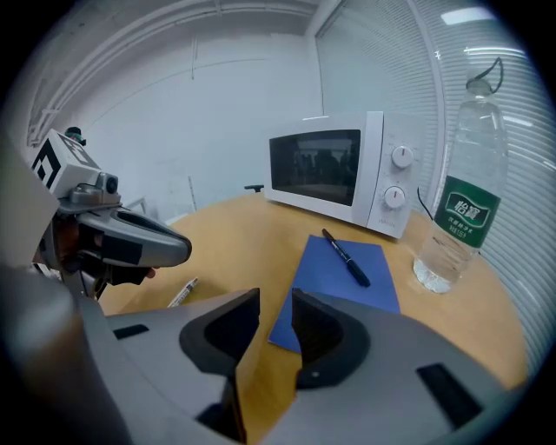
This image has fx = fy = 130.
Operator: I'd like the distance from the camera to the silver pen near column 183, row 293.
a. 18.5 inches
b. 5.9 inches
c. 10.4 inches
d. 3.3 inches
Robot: b.
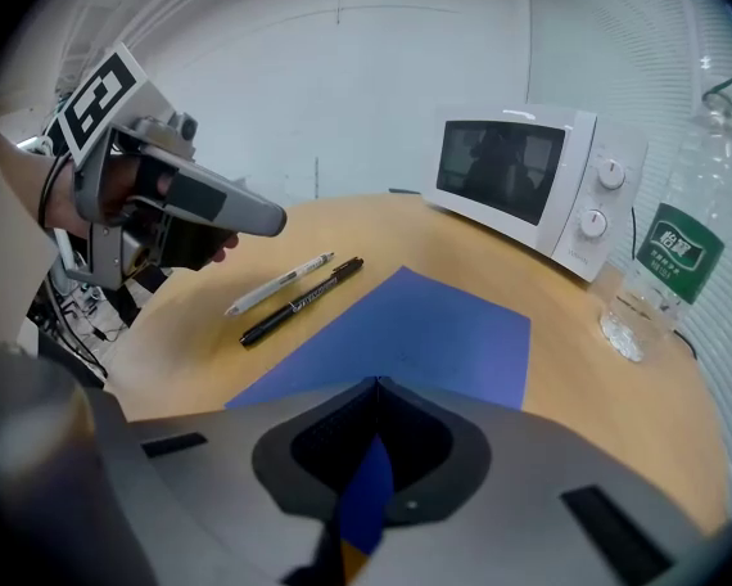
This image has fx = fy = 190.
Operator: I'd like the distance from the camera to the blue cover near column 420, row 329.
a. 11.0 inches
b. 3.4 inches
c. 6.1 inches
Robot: c.
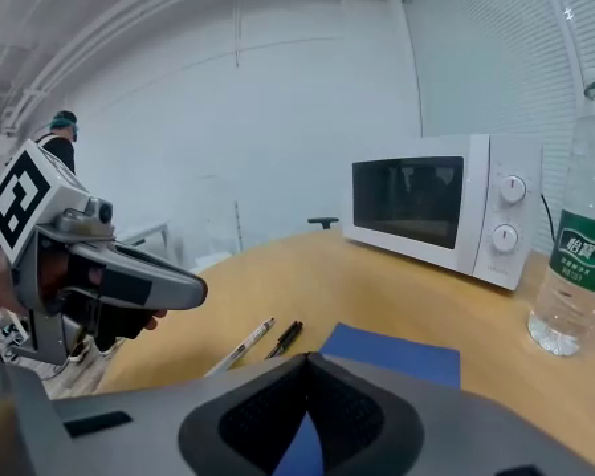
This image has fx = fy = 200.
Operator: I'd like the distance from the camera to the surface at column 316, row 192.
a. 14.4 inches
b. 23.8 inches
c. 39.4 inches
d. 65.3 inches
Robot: d.
